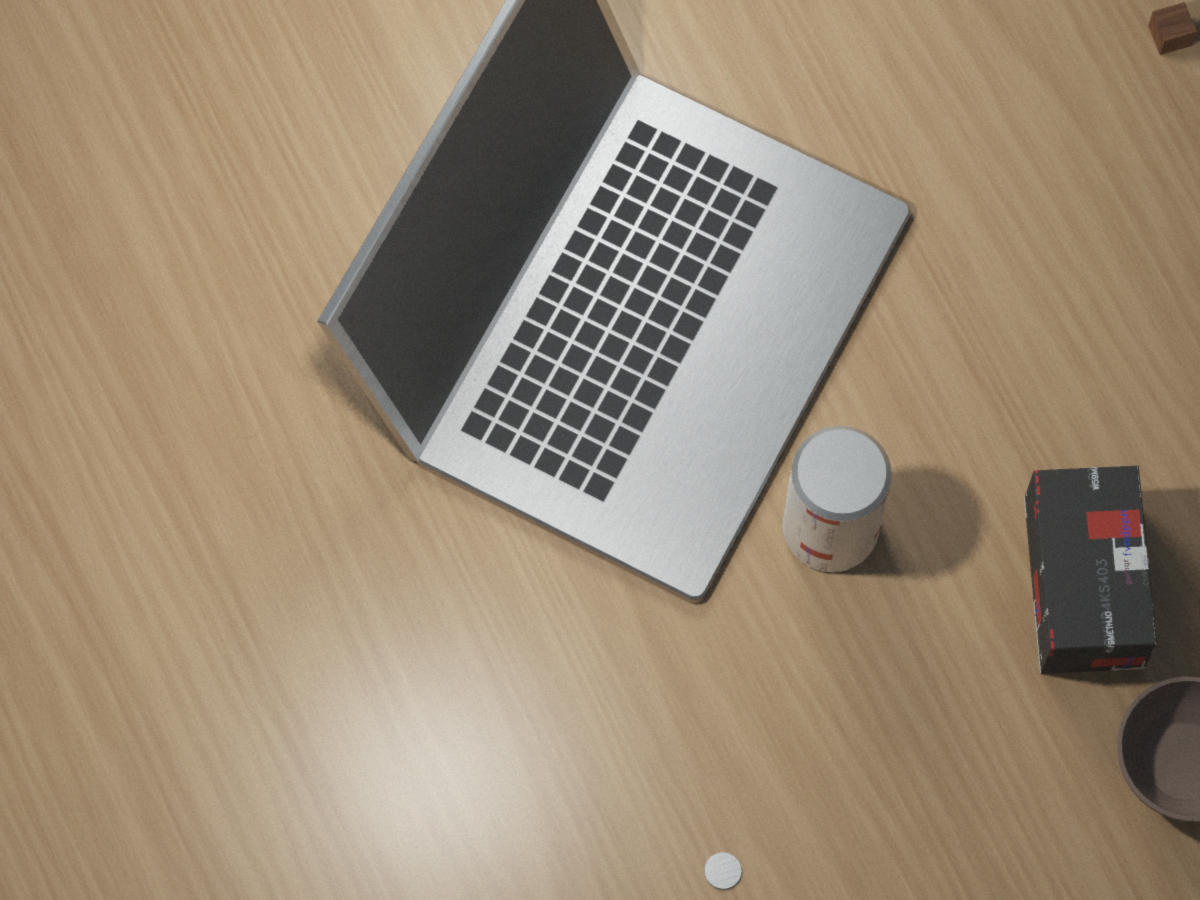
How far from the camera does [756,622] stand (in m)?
2.604

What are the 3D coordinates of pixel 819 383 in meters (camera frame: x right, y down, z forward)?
(0.152, -0.046, 2.650)

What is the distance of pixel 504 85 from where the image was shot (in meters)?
2.552

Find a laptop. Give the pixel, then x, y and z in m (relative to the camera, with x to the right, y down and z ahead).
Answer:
(605,296), at (0.004, -0.107, 2.667)

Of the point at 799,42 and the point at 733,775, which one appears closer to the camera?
the point at 733,775

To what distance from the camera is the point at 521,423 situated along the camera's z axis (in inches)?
103.78

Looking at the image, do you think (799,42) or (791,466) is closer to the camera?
(791,466)

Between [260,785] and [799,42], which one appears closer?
[260,785]

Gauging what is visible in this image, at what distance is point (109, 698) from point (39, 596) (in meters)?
0.088

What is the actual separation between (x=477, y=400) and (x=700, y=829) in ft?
1.100

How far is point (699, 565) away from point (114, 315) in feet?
1.466

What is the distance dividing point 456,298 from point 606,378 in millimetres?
126

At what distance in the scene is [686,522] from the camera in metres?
2.614

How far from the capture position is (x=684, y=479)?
2624 millimetres

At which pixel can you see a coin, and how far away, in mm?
[722,870], 2546 mm

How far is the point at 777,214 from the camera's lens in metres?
2.688

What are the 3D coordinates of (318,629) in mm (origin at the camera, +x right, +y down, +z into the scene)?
(-191, 122, 2601)

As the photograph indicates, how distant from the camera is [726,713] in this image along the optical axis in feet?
8.476

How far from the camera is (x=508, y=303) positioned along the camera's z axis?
2666 millimetres
